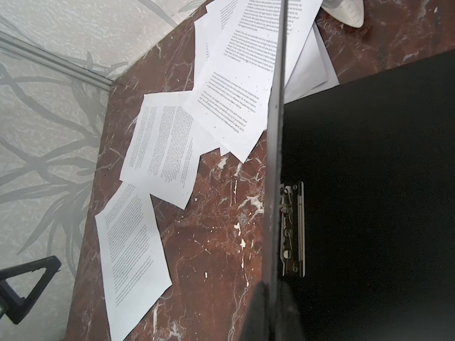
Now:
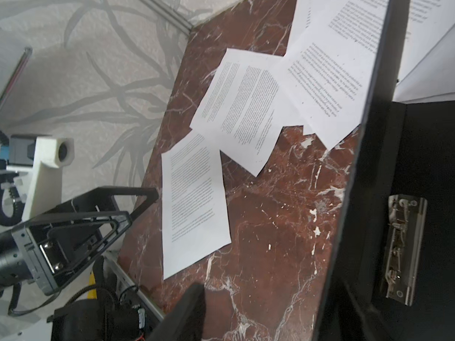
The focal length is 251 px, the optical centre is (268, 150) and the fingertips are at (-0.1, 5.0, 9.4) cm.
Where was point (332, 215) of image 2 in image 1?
[252, 224]
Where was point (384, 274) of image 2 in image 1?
[282, 256]
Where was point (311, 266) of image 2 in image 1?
[243, 279]
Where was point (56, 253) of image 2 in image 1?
out of view
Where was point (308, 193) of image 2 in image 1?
[230, 210]
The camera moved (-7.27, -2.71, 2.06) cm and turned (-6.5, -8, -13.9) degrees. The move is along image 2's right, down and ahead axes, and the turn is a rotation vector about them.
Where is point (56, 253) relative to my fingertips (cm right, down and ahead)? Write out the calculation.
In image 1: out of view, so can't triangulate
Depth by eye ≈ 23.1 cm
Right of the camera ≈ -19.6 cm
Down from the camera ≈ 8.8 cm
From the fingertips = (right, down, depth) - fingertips = (-19.6, 8.8, 23.1) - (-0.1, 5.0, 9.4) = (-19.5, 3.8, 13.7) cm
If I closed now, would that point be between the fingertips? no
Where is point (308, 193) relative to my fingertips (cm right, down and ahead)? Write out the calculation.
In image 1: (230, 210)
Lens distortion: small
Corrected for the turn = (230, 210) rotated by (6.5, 8, 13.9) degrees = (256, 174)
Disparity in x = 256 - 308 = -52 px
Pixels from centre = 256 - 268 = -12 px
Depth = (focal length × move right - pixels from centre × move ahead) / disparity = (251 × (-7.27) - (-12) × 2.06) / (-52) = (-1824.77 - (-24.72)) / (-52) = -1800.05 / (-52) = 34.6 cm
Right of the camera ≈ 5.5 cm
Down from the camera ≈ 5.5 cm
From the fingertips = (right, down, depth) - fingertips = (5.5, 5.5, 34.6) - (-0.1, 5.0, 9.4) = (5.6, 0.5, 25.2) cm
If I closed now, would that point be between the fingertips? no
